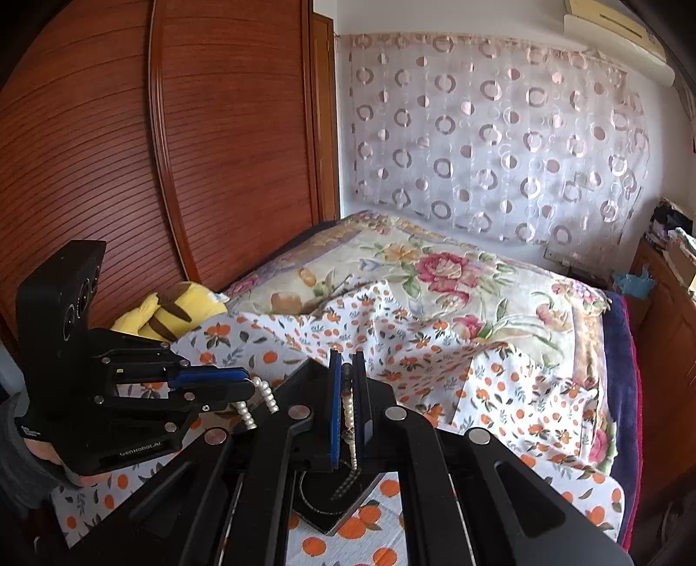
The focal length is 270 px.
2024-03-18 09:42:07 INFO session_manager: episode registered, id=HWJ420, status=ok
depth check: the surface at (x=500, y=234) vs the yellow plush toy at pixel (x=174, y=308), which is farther The surface at (x=500, y=234)
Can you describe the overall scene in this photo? A bedroom is seen from behind black gripper parts, with a bed covered in floral and orange-fruit patterned fabric. Another black gripper device holding a string of pearl-like beads is on the left, near a yellow plush item. A large wardrobe, a patterned curtain and a wall-mounted air conditioner surround the bed.
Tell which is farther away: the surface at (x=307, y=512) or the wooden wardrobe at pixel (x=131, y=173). The wooden wardrobe at pixel (x=131, y=173)
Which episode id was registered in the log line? The registered episode id is HWJ420.
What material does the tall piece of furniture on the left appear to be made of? Reddish-brown wood
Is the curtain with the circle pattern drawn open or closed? Closed
